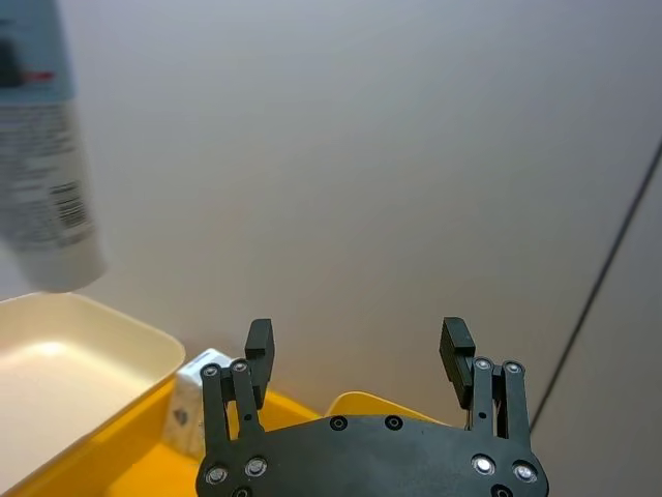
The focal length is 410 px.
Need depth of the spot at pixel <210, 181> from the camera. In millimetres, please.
461 mm

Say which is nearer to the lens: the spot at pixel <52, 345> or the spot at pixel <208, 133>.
The spot at pixel <208, 133>

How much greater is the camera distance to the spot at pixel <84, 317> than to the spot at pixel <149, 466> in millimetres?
130 mm

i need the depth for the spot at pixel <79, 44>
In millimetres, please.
477 mm

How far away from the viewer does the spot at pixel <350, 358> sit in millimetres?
452 mm

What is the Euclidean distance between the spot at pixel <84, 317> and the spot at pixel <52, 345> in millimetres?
60 mm

